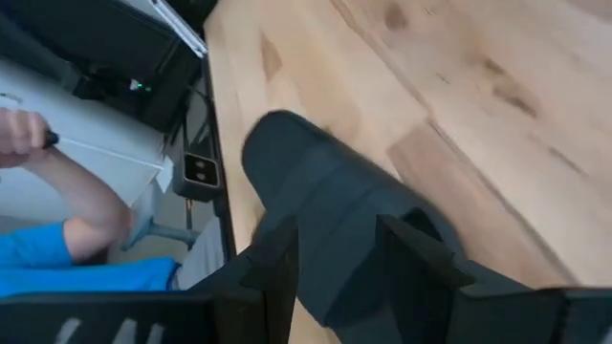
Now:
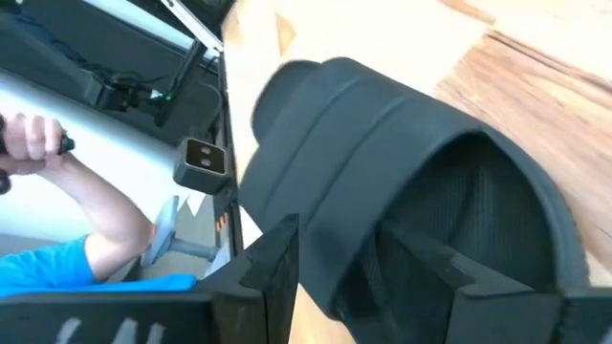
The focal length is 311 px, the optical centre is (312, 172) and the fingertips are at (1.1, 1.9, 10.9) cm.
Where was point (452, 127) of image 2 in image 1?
[404, 208]
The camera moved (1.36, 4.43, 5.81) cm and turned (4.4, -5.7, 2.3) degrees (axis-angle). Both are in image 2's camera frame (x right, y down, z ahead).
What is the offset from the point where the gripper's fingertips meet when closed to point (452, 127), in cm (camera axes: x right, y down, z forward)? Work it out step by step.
Match in image 1: (404, 208)
Lens distortion: small
Without the rotation = (404, 208) rotated by (-4.4, 5.7, -2.3) degrees = (442, 230)
Shift in y = 230 - 127 = 103 px
Pixels from centre = 230 - 172 = 58 px
Depth = (focal length * move down - pixels from centre * move ahead) / shift = (311 * 4.43 - 58 * 5.81) / 103 = (1377.73 - 336.98) / 103 = 1040.75 / 103 = 10.1 cm
Right of the camera = (x - centre x) * depth / focal length = (452 - 312) * 10.1 / 311 = 4.5 cm
Down from the camera = (y - centre y) * depth / focal length = (127 - 172) * 10.1 / 311 = -1.5 cm
From the fingertips = (right, down, depth) - fingertips = (4.5, -1.5, 10.1) - (1.1, 1.9, 10.9) = (3.4, -3.4, -0.8) cm
If I closed now, would that point be between the fingertips? no
